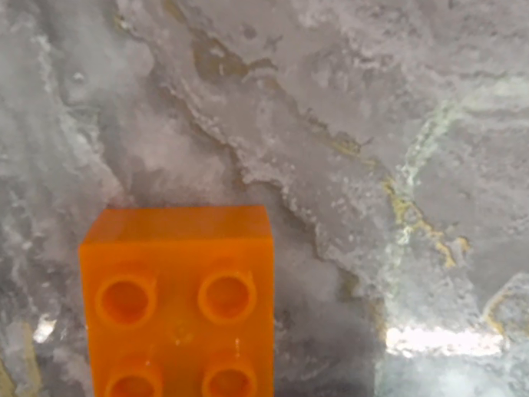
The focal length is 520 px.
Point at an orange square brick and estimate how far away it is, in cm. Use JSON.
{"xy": [176, 267], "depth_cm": 8.6}
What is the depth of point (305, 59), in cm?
9.7
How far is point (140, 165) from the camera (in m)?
0.100
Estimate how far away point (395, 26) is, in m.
0.097
